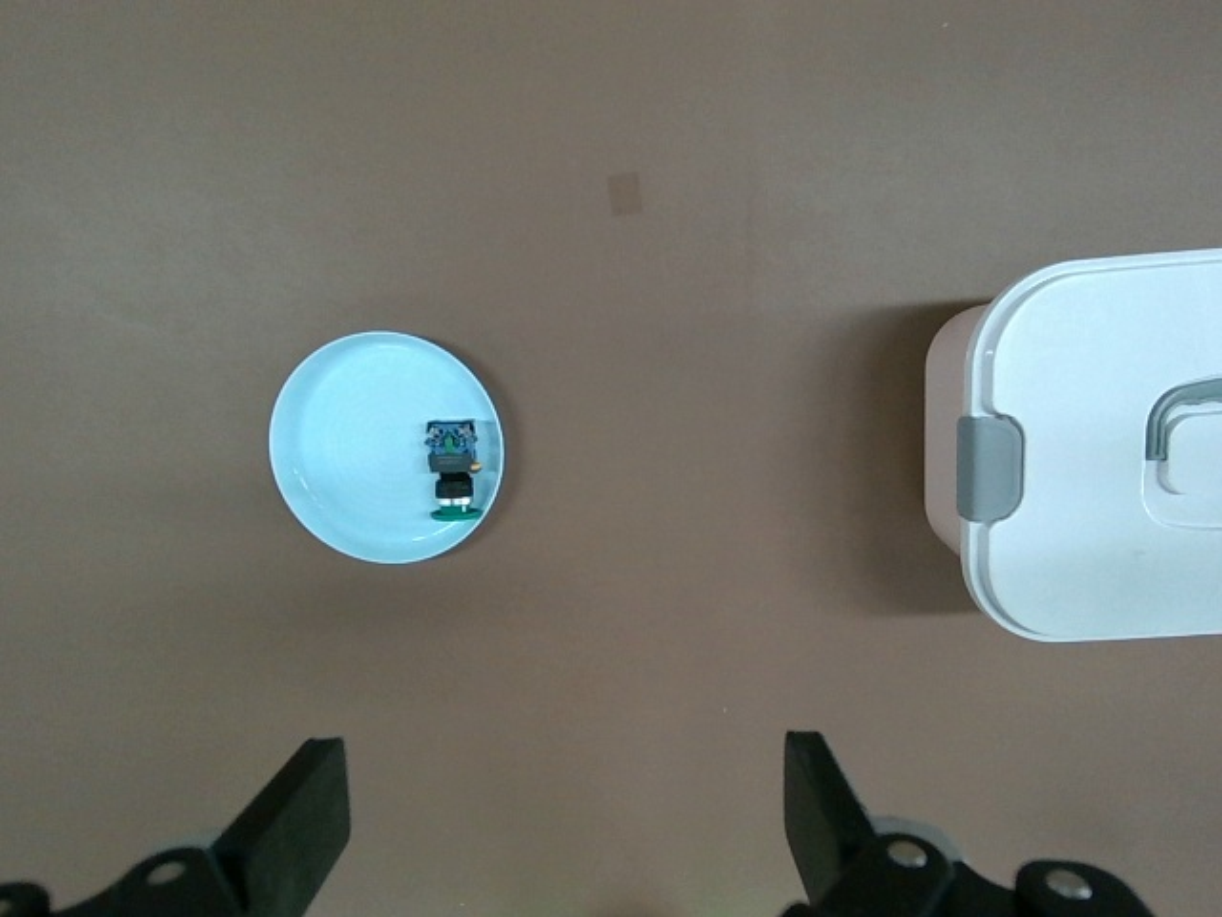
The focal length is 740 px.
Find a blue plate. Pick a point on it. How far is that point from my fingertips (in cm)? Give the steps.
Where the fingertips would meet: at (570, 746), depth ≈ 16.4 cm
Blue plate: at (354, 409), depth ≈ 59.0 cm
Ahead = object depth - fingertip depth = 59.0 - 16.4 = 42.6 cm
Right of the fingertips ≈ -20.0 cm
Down from the fingertips ≈ -10.8 cm
Distance = sqrt(ahead^2 + right^2 + down^2) = sqrt(42.6^2 + (-20.0)^2 + (-10.8)^2) = 48.3 cm
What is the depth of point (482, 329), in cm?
58.1
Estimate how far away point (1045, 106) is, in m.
0.550
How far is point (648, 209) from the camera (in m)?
0.564
